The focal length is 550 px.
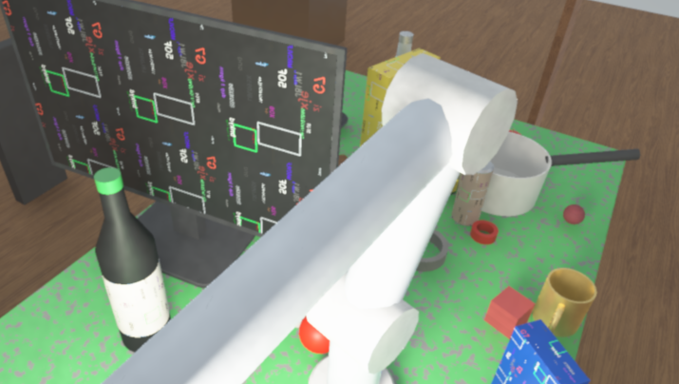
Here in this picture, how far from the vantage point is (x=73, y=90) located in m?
0.87

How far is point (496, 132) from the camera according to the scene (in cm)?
54.8

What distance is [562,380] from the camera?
0.61 meters

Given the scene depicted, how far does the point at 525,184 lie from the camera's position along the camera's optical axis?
1059 millimetres

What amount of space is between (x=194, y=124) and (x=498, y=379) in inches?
21.89

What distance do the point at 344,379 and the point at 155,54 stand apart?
20.01 inches

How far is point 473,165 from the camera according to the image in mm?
546

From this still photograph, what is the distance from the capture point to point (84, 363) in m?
0.78

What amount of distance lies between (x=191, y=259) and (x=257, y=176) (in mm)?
231

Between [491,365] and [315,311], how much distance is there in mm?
340

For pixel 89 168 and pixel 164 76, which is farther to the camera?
pixel 89 168

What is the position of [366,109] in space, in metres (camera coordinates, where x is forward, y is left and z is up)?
(1.155, -0.055, 0.172)

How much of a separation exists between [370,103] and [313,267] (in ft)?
2.50

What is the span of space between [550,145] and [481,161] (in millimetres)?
851

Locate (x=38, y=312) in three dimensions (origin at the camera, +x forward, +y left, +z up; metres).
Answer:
(0.844, 0.475, -0.190)

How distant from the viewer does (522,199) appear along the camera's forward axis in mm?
1084

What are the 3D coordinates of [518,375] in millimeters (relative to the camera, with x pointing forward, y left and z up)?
(681, -221, -227)

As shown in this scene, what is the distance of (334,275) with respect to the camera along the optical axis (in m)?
0.43

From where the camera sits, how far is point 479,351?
84.6 cm
